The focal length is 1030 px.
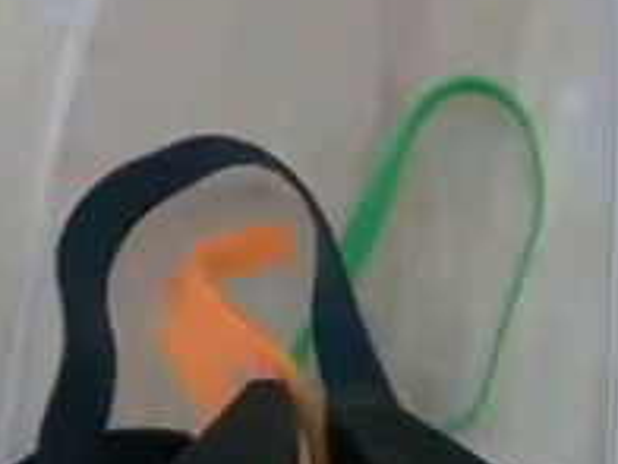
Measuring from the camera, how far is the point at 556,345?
190 mm

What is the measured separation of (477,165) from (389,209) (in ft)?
0.062

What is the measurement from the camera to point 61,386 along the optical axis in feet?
0.642

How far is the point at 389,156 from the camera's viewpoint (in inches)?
8.11

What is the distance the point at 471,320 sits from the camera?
0.637ft

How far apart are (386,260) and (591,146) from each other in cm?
4.4

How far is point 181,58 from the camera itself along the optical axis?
0.221 m

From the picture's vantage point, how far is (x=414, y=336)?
0.640 feet

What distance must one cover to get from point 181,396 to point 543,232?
0.248 feet

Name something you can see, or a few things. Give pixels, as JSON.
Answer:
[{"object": "black band", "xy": [134, 257]}, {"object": "orange band", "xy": [228, 304]}]

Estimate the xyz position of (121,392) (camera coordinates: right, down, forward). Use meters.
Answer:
(-0.038, 0.032, 0.199)

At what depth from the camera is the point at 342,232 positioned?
0.203 metres

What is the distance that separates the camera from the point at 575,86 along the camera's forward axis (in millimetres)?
203

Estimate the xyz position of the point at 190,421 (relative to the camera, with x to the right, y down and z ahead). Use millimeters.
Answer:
(-23, 36, 195)

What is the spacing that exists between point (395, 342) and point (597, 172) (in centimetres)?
4.9
